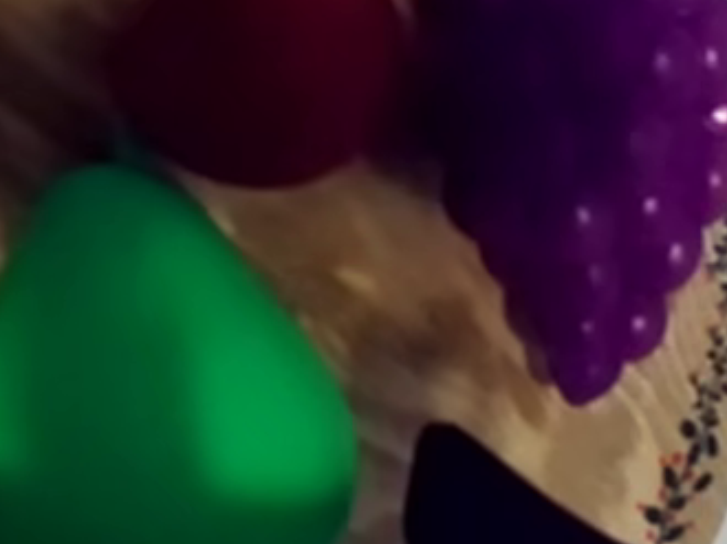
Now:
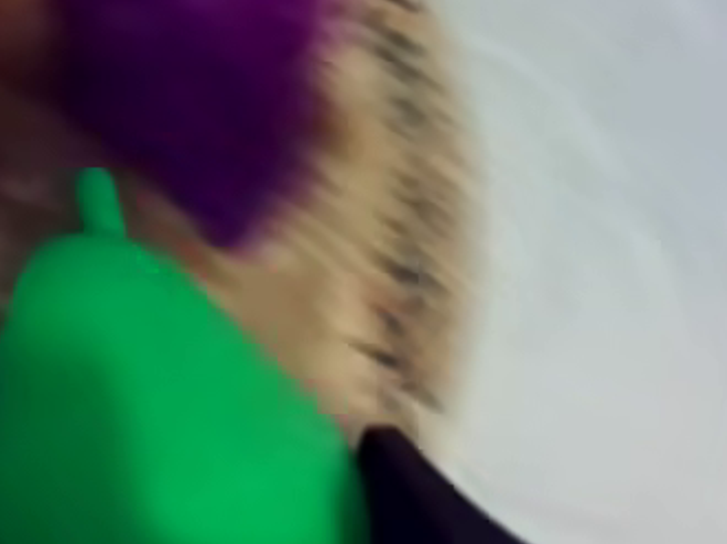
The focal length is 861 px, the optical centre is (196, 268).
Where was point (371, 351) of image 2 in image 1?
[646, 508]
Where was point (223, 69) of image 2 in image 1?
[631, 216]
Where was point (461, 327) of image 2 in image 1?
[722, 488]
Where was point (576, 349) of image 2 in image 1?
out of view
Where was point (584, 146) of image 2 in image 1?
out of view
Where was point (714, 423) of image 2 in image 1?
out of view
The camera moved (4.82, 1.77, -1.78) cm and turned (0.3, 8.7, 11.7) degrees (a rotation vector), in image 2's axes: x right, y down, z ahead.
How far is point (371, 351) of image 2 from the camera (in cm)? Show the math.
Match in image 1: (646, 508)
Lens distortion: too large to triangulate
Depth by eye ≈ 22.9 cm
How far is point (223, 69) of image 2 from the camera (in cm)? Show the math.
Match in image 1: (631, 216)
Lens distortion: too large to triangulate
Depth by eye ≈ 17.0 cm
